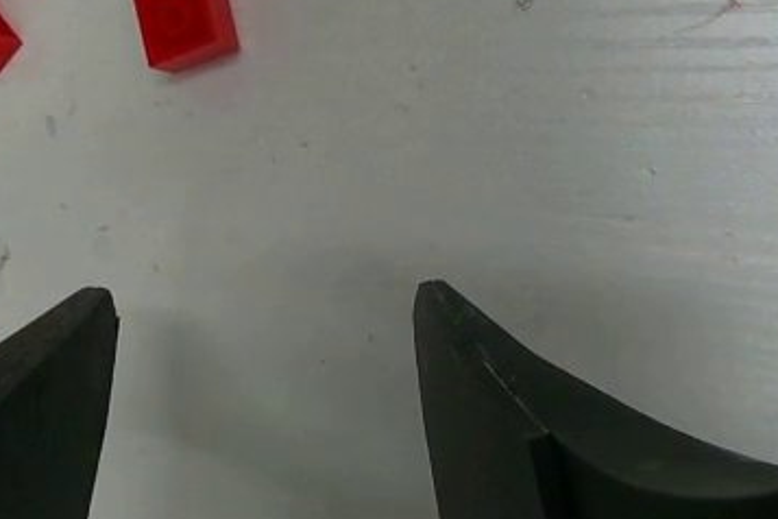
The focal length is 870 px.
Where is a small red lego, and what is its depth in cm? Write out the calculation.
Pixel: (186, 9)
Edges: (140, 29), (229, 8)
Size in pixels = √((229 - 140)² + (29 - 8)²) = 91 px
Real size ≈ 1.9 cm
Distance = focal length · real size / size in pixels = 870 · 1.9 / 91 = 18.2 cm
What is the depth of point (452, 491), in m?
0.116
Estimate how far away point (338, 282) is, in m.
0.165
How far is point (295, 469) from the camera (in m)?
0.168
